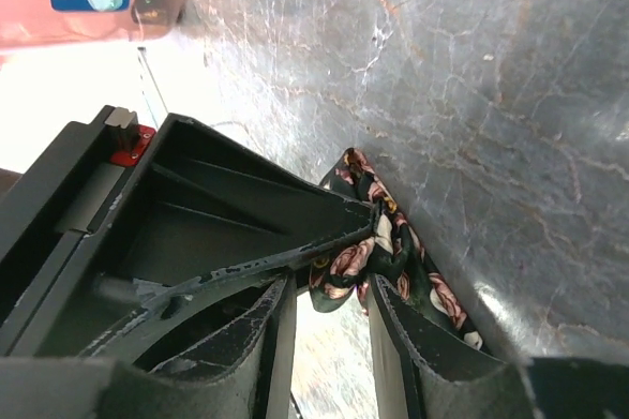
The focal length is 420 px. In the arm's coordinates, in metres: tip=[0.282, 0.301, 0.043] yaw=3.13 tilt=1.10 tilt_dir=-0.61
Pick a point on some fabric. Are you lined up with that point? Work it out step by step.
Fabric: at (394, 253)
Where the gripper would land if lowered vertically: (333, 283)
Error right in the picture ≈ 0.006 m
Error up in the picture ≈ 0.009 m
Picture right, in the arm's axes = (cos(yaw), sin(yaw)) = (cos(3.13), sin(3.13)) = (-1.000, 0.012)
Picture up, in the arm's axes = (-sin(yaw), cos(yaw)) = (-0.012, -1.000)
Move = error right × picture right + error up × picture up = 0.006 × (-1.000, 0.012) + 0.009 × (-0.012, -1.000) = (-0.006, -0.009) m
New position = tip + move = (0.282, 0.301) + (-0.006, -0.009) = (0.276, 0.292) m
Distance to move = √((-0.006)² + (-0.009)²) = 0.011 m
Lined up (within 0.02 m)? 0.011 < 0.02, so yes
